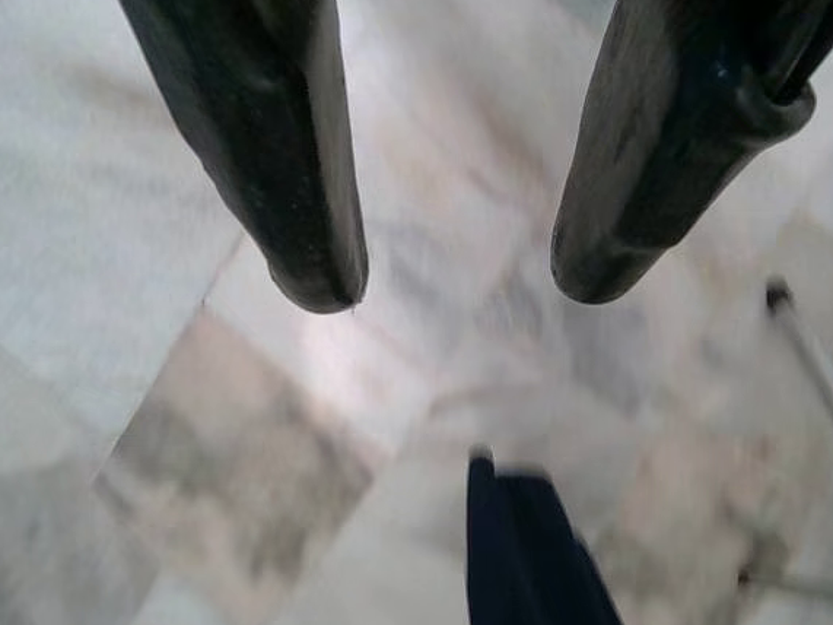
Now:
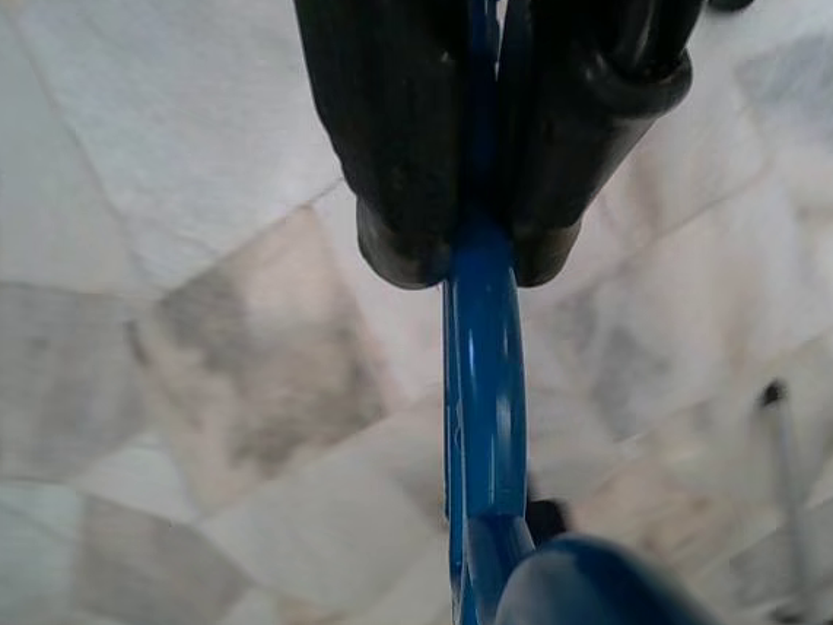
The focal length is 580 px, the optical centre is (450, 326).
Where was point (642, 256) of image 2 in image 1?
[549, 213]
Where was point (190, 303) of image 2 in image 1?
[142, 438]
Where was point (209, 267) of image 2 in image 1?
[142, 399]
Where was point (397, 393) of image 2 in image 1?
[374, 451]
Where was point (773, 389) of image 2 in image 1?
[770, 291]
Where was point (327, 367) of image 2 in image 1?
[294, 450]
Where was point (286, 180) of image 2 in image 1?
[171, 289]
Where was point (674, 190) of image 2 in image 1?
[547, 134]
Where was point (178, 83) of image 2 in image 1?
[41, 244]
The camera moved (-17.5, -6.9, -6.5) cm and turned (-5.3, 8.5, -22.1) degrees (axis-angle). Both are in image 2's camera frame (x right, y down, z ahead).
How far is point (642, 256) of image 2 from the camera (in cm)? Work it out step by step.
Match in image 1: (549, 213)
Lens distortion: small
Without the rotation = (549, 213) rotated by (5.3, -8.5, 22.1) degrees = (510, 190)
Disparity in x = 510 − 642 = -132 px
Pixels from centre = 510 − 450 = 60 px
Depth = (focal length × move right − pixels from centre × move ahead) ÷ disparity = (580 × (-17.5) − 60 × (-6.5)) ÷ (-132) = (-10150 − (-390)) ÷ (-132) = -9760 ÷ (-132) = 73.9 cm
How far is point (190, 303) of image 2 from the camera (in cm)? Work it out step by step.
Match in image 1: (142, 438)
Lens distortion: small
Without the rotation = (142, 438) rotated by (5.3, -8.5, 22.1) degrees = (13, 240)
Disparity in x = 13 − 190 = -177 px
Pixels from centre = 13 − 450 = -437 px
Depth = (focal length × move right − pixels from centre × move ahead) ÷ disparity = (580 × (-17.5) − (-437) × (-6.5)) ÷ (-177) = (-10150 − 2840.5) ÷ (-177) = -12990.5 ÷ (-177) = 73.4 cm
